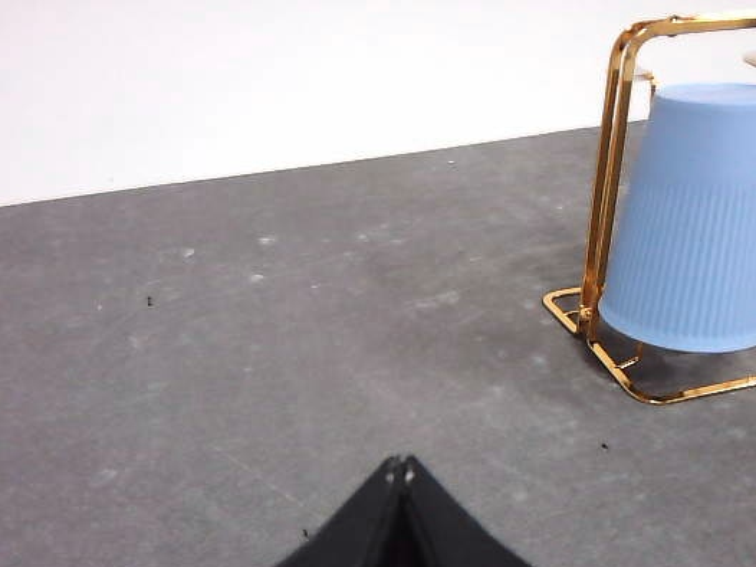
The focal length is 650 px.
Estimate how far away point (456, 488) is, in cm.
28.7
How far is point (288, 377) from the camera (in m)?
0.366
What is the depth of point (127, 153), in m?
0.659
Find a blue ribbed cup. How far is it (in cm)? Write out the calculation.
Position in the image: (692, 284)
Opposite edges: (684, 351), (709, 84)
Span in pixels = sqrt((709 - 684)**2 + (351 - 84)**2) = 268 px
Real span ~ 11.5 cm
Distance = focal length * real span / span in pixels = 650 * 11.5 / 268 = 27.9 cm
